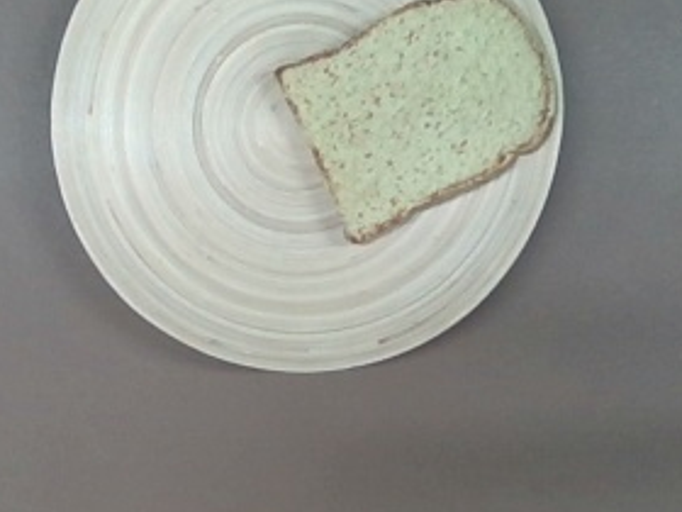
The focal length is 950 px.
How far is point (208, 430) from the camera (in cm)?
63.6
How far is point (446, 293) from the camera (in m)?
0.58
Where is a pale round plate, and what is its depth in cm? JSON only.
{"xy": [193, 193], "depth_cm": 59.9}
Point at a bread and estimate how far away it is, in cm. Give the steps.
Location: (420, 108)
Edges: (318, 158), (542, 45)
Size in the image = √((542 - 318)² + (158 - 45)²) = 251 px
True size ≈ 14.2 cm
Depth = focal length × true size / size in the image = 950 × 14.2 / 251 = 53.7 cm
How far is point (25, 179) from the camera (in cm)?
61.6
